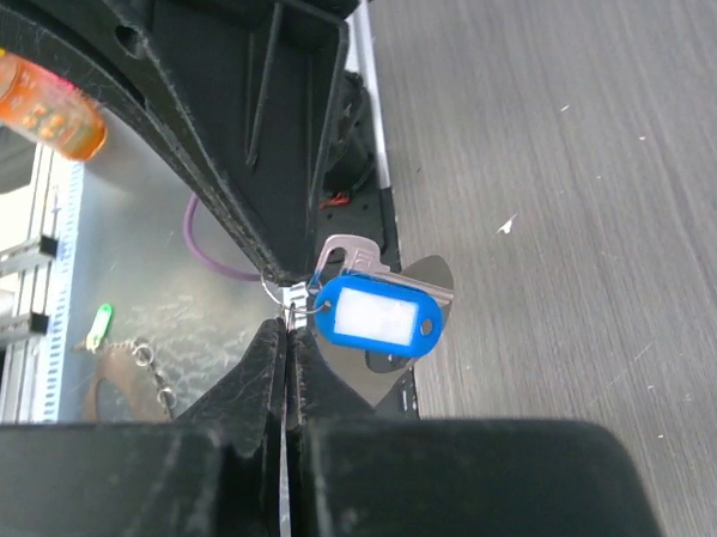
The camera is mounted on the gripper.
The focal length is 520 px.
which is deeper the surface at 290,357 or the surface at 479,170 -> the surface at 479,170
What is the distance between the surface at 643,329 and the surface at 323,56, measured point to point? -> 14.1 inches
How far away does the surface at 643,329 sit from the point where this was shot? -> 16.4 inches
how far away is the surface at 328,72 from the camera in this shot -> 6.3 inches
